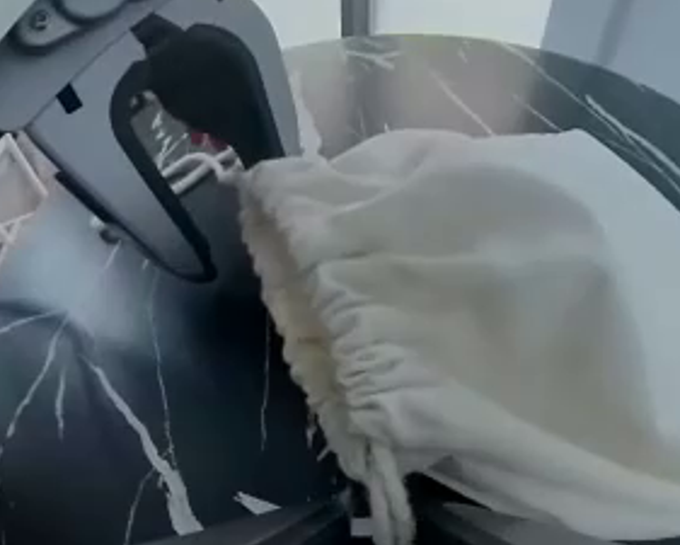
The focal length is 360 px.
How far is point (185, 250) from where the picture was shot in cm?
15.2

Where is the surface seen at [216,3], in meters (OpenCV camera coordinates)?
(-0.054, -0.115, 0.138)

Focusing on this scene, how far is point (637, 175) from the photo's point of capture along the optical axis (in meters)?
0.228

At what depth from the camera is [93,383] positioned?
0.495 feet

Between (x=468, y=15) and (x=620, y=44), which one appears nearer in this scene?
(x=620, y=44)

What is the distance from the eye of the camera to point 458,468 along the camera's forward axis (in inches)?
4.17

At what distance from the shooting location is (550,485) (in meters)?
0.101

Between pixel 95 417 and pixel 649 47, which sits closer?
pixel 95 417

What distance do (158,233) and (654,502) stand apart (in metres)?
0.227

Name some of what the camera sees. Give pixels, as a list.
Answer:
- bag [557, 313]

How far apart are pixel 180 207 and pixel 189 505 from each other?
4.57 inches

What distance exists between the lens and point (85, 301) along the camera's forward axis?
0.184m

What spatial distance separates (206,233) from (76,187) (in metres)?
0.096

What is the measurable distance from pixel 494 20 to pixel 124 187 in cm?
120.3

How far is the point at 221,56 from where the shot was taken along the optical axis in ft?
0.489

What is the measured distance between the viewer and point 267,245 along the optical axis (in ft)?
0.479

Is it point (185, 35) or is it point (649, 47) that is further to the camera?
point (649, 47)

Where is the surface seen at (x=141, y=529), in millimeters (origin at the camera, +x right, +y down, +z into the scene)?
(-77, 92, 109)
